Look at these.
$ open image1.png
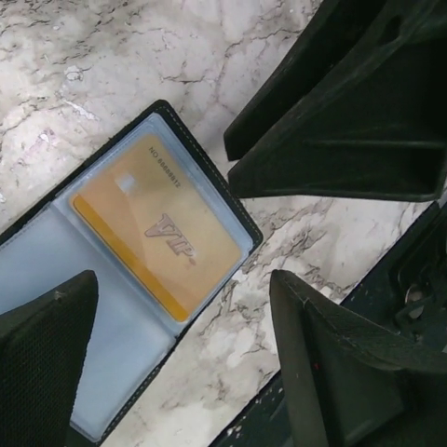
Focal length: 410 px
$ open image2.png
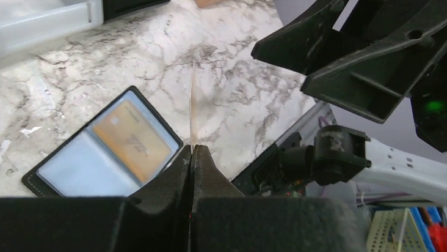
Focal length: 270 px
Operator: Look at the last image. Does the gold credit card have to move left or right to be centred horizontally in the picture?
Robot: Right
